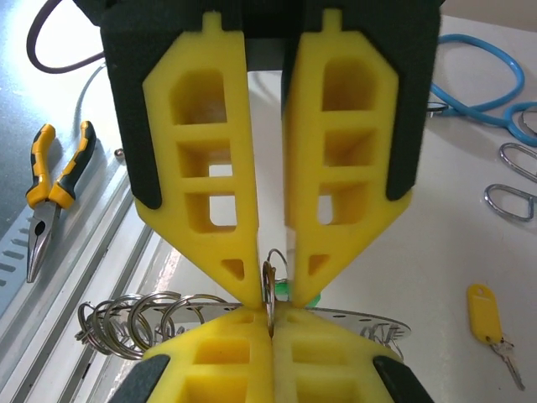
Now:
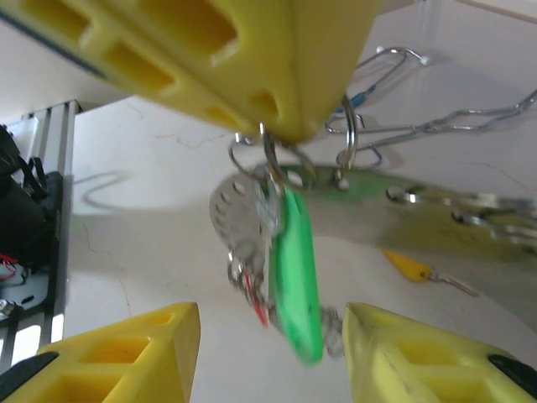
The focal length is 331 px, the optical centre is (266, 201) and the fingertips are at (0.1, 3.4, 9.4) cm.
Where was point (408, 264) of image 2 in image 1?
[484, 317]
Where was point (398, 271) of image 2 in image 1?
[468, 318]
